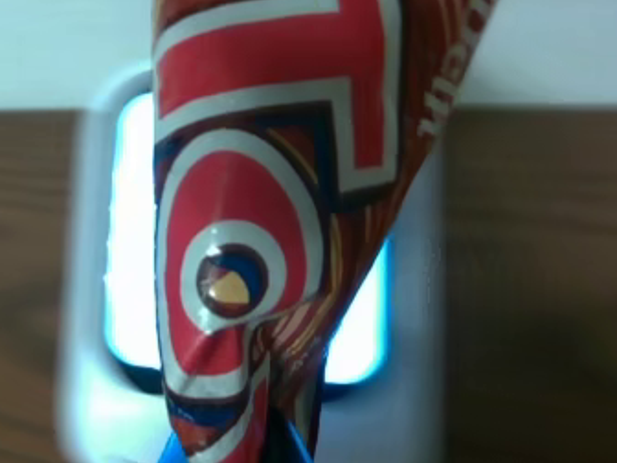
| the surface at (456, 324) camera depth | 0.219 m |
| camera-nearest of the surface at (182, 61) and the surface at (100, 56) | The surface at (182, 61) |
| the surface at (261, 68) observed depth | 0.061 m |
| point-to-point distance the surface at (456, 324)–the surface at (182, 61) | 0.178 m |
